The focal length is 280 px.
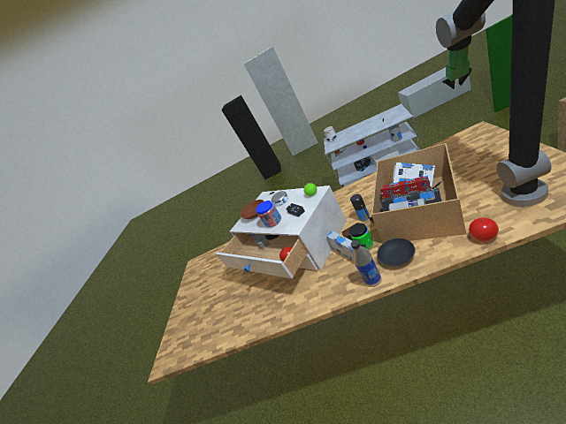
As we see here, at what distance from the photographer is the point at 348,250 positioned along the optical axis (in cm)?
116.8

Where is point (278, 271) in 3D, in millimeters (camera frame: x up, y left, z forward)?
(-242, 20, 1141)

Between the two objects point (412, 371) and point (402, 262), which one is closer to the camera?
point (402, 262)

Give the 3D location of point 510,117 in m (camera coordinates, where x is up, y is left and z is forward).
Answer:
(0.291, -0.704, 0.869)

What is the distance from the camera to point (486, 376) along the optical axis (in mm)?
1290

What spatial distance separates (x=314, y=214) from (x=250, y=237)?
0.45m

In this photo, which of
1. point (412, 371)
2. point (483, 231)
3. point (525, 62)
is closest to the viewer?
point (525, 62)

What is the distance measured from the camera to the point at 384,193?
120.7cm

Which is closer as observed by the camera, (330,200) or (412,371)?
(330,200)

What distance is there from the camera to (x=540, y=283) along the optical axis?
1.47m

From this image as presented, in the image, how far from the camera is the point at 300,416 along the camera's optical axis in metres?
1.54

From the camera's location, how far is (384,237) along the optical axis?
45.89 inches

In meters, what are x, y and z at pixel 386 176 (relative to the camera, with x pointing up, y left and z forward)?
(0.181, -0.525, 1.420)

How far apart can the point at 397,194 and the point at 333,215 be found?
0.978ft

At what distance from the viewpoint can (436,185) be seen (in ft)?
4.25

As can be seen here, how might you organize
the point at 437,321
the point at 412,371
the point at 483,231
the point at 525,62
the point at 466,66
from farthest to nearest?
the point at 437,321 → the point at 412,371 → the point at 466,66 → the point at 483,231 → the point at 525,62

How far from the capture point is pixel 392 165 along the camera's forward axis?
4.504 ft

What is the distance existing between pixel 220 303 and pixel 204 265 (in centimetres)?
41.4

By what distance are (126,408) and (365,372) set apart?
1895mm

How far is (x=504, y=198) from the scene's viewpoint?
1.05m

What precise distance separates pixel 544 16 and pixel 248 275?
1389 millimetres

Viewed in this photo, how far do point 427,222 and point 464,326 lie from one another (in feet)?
2.73
